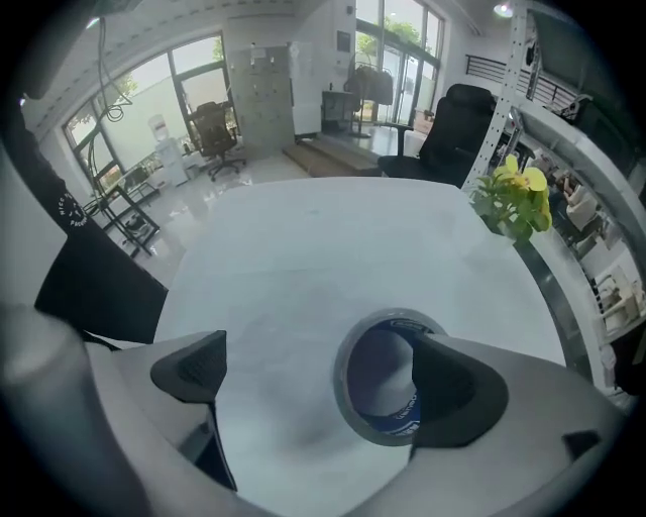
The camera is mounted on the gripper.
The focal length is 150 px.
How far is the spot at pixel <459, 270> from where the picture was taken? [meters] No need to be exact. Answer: 0.18
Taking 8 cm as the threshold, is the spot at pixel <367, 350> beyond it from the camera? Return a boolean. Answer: True
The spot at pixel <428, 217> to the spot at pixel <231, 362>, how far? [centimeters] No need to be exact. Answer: 35
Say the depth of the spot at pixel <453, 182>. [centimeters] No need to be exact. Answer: 71
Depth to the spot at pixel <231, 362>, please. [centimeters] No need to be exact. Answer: 12
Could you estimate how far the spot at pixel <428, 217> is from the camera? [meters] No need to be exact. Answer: 0.24
